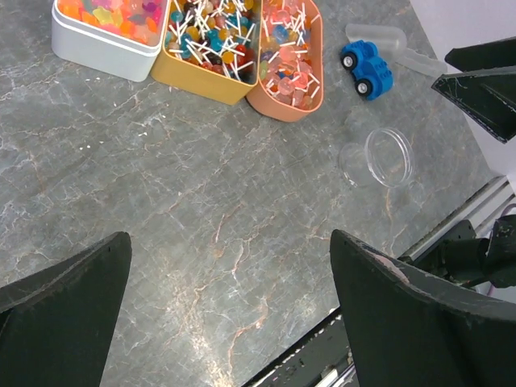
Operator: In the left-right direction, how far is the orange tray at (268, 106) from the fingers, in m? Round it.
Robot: 0.05 m to the right to line up with the orange tray at (268, 106).
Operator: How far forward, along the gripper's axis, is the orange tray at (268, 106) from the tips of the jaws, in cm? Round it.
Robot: 28 cm in the pointing direction.
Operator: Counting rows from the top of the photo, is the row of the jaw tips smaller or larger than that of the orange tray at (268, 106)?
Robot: The row number is larger for the jaw tips.
